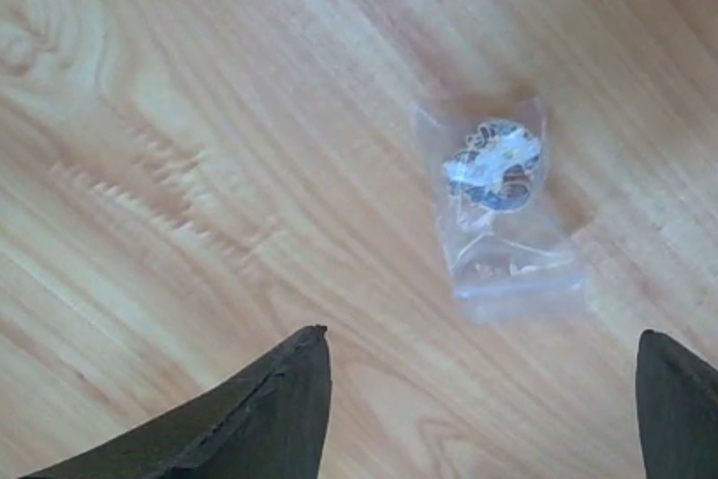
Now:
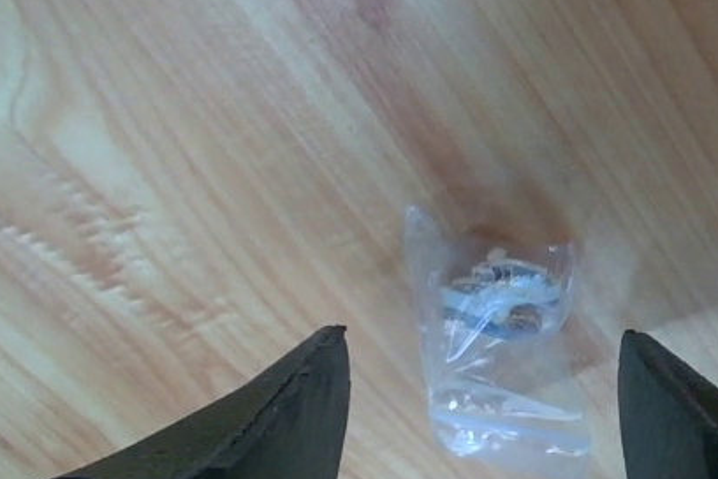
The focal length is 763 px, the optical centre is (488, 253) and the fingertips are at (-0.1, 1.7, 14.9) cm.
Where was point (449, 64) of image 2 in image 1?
out of view
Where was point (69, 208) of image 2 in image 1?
[145, 157]
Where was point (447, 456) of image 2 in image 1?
[472, 333]
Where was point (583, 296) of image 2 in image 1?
[560, 157]
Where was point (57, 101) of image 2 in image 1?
[131, 63]
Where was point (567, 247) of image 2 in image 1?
[535, 101]
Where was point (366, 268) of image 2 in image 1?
[384, 165]
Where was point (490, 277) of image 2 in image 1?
[480, 141]
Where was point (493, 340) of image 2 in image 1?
[495, 212]
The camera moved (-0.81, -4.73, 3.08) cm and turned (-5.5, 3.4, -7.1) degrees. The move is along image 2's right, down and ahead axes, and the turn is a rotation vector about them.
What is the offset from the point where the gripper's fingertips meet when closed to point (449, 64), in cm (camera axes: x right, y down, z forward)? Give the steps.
Same point in image 1: out of view, so can't triangulate
Depth by eye ≈ 13.2 cm
Right of the camera = (x - centre x) · depth / focal length = (449 - 488) · 13.2 / 763 = -0.7 cm
Down from the camera = (y - centre y) · depth / focal length = (64 - 253) · 13.2 / 763 = -3.3 cm
Offset = (right, down, depth) - fingertips = (-0.7, -3.3, 13.2) - (-0.1, 1.7, 14.9) = (-0.6, -5.0, -1.7) cm
Would closing now pinch that exact spot? no
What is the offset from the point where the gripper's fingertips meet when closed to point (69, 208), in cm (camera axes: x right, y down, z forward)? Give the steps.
Same point in image 1: (145, 157)
Lens distortion: small
Without the rotation = (145, 157) rotated by (5.5, -3.4, 7.1) degrees = (102, 31)
Disparity in y = 31 - 208 = -177 px
Pixels from centre = 31 - 253 = -222 px
Depth = (focal length · move down - pixels from centre · move ahead) / disparity = (763 · (-4.73) - (-222) · 3.08) / (-177) = (-3608.99 - (-683.76)) / (-177) = -2925.23 / (-177) = 16.5 cm
Right of the camera = (x - centre x) · depth / focal length = (69 - 488) · 16.5 / 763 = -9.1 cm
Down from the camera = (y - centre y) · depth / focal length = (208 - 253) · 16.5 / 763 = -1.0 cm
Offset = (right, down, depth) - fingertips = (-9.1, -1.0, 16.5) - (-0.1, 1.7, 14.9) = (-9.0, -2.7, 1.6) cm
Would closing now pinch that exact spot? no
